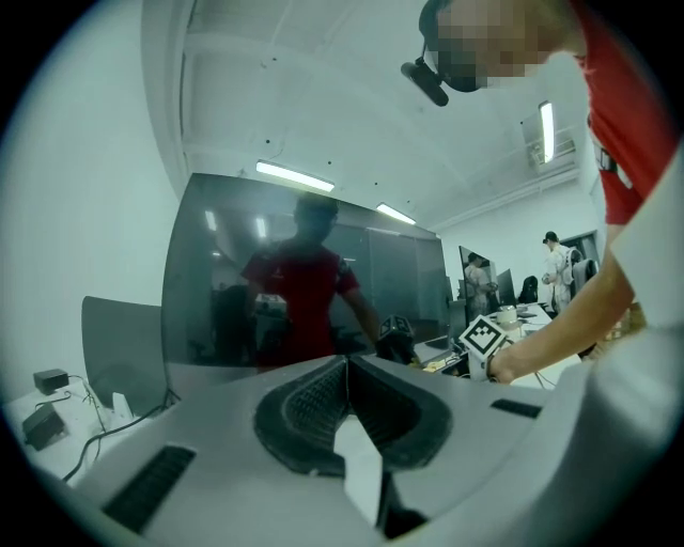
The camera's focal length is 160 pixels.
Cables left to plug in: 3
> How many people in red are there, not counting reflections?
One
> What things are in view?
Screens, people, cables, a gripper, ceiling lights
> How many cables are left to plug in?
3 cables
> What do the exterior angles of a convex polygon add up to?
They add up to 360 degrees, taking one at each corner.
> Which one is more in the foreground, pixel (x=234, y=359) or pixel (x=394, y=325)?
pixel (x=234, y=359)
> Please tell me the depth of the monitor seen at (x=299, y=279) as seen from the camera.
~262mm
> Quick one: how much further out is pixel (x=346, y=184) than pixel (x=261, y=316)?
~2843mm
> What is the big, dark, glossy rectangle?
It is a large screen that is turned off.
